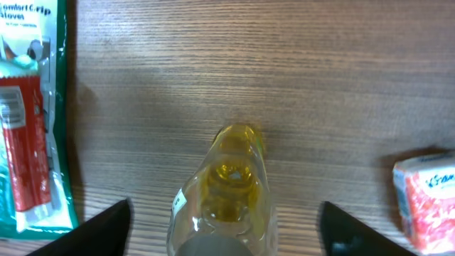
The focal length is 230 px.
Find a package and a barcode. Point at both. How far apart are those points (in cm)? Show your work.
Package: at (424, 173), depth ≈ 17.3 cm
Barcode: at (11, 102), depth ≈ 17.7 cm
Gap across the image ≈ 32.1 cm
Depth gap = 17.7 - 17.3 = 0.4 cm
Straight-line distance = sqrt(gap across the image^2 + depth gap^2) = sqrt(32.1^2 + 0.4^2) = 32.1 cm
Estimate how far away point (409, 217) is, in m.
0.189
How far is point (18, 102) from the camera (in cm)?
18.0
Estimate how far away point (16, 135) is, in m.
0.186
